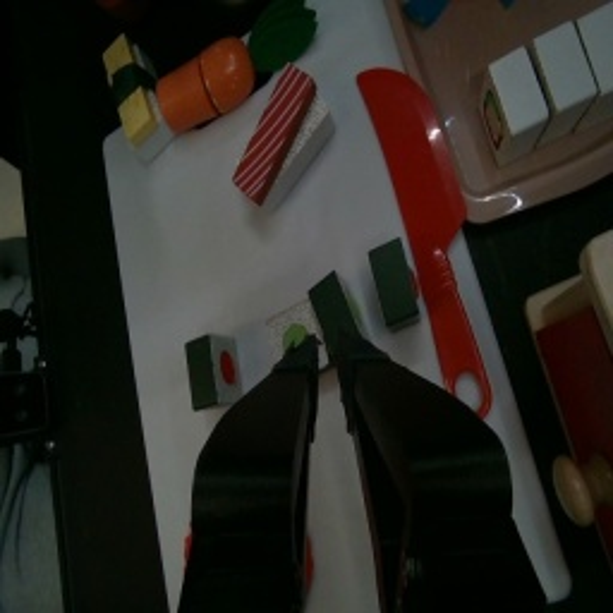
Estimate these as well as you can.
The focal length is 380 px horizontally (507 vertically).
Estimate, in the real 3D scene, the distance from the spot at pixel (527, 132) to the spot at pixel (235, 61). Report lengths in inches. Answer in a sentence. Going straight from the spot at pixel (527, 132) to the spot at pixel (235, 61) covers 8.3 inches.
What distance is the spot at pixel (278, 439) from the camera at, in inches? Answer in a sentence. The distance between the camera and the spot at pixel (278, 439) comes out to 3.2 inches.
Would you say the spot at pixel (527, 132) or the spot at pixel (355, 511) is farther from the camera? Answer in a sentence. From the camera's viewpoint, the farther of the spot at pixel (527, 132) and the spot at pixel (355, 511) is the spot at pixel (355, 511).
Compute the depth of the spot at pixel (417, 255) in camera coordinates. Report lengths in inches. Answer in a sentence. The spot at pixel (417, 255) appears at a camera distance of 9.8 inches.
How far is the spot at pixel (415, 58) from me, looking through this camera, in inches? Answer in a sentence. The distance between the camera and the spot at pixel (415, 58) comes out to 10.2 inches.
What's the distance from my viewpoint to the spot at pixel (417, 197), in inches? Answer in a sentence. The photo places the spot at pixel (417, 197) at a depth of 10.0 inches.
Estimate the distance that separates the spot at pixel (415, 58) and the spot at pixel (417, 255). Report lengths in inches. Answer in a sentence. As the crow flies, the spot at pixel (415, 58) to the spot at pixel (417, 255) is 4.1 inches.
